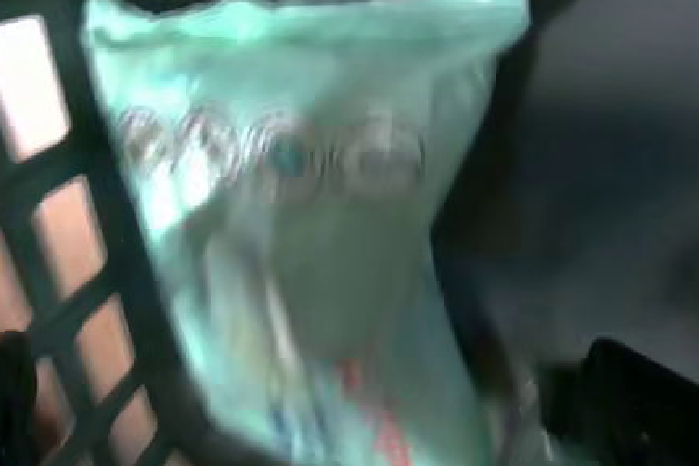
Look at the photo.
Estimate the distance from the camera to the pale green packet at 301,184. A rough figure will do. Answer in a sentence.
The depth is 83 mm.
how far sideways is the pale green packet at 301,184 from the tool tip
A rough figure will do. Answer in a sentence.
That's 2 mm left.
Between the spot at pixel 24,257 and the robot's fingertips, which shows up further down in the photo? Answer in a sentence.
The robot's fingertips are further down in the photo.
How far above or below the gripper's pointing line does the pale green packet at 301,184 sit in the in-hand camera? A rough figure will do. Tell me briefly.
A correction of 36 mm up.
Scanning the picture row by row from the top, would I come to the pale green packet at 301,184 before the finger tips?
Yes.
